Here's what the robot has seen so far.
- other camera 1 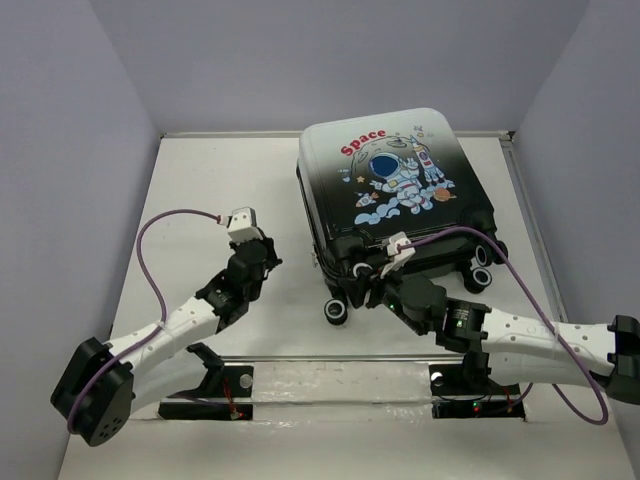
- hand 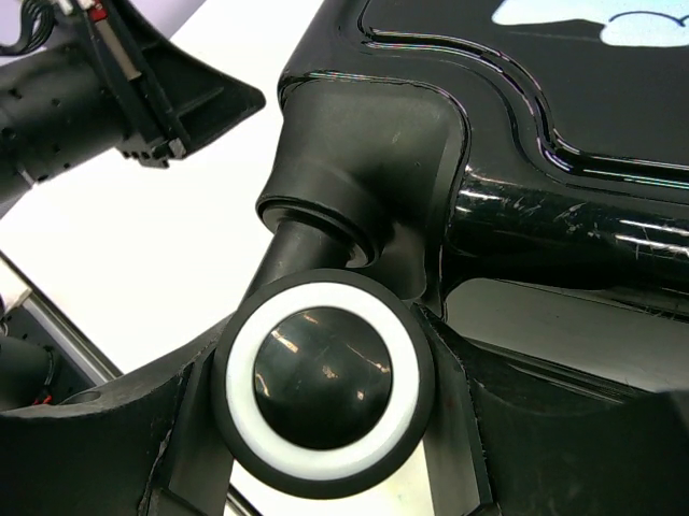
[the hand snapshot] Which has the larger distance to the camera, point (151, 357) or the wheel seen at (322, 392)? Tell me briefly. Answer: Point (151, 357) lies farther out.
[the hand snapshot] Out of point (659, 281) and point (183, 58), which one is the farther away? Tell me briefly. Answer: Point (183, 58) is farther.
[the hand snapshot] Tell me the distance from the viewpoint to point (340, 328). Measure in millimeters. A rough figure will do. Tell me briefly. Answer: It's about 106 mm away.
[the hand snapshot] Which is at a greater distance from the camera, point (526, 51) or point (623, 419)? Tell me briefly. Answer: The farther one is point (526, 51).
